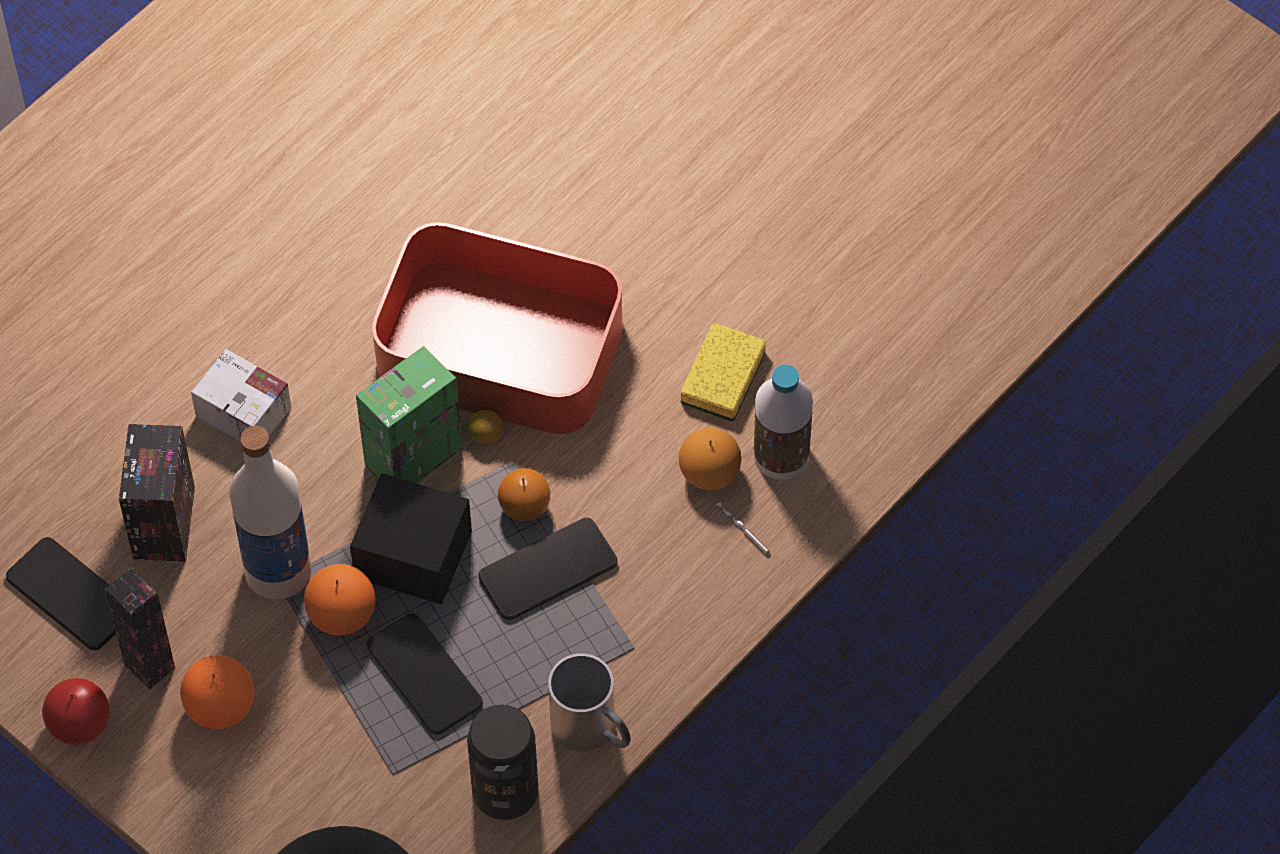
How far away does the ball at pixel [485, 426] sit from the point where this was shot? No need to be exact. Say it as you would aloud. Four hundred fifty-nine centimetres.
Point [149, 128] or point [1273, 191], farther from camera? Point [1273, 191].
How far off is the jar at pixel [503, 762] from point [270, 109]? No need to be exact. Say it as you would aloud. One hundred one centimetres.
Along the viewing direction, how far away is point [554, 78]? No need to be exact. Say it as you would aloud. Four hundred eighty-eight centimetres.
Find the real distance, not the image one, between the ball at pixel [485, 426] and the box at pixel [240, 396]. No need to be exact. Say it as you would aloud. Twenty-eight centimetres.
How far apart are point [1273, 191] and point [285, 586] in real space, point to point? No need to be exact. Say it as you would aloud. One hundred eighty-four centimetres.
What's the depth to the box at pixel [240, 396]? No need to be exact. Say it as you would aloud. Four hundred fifty-nine centimetres.
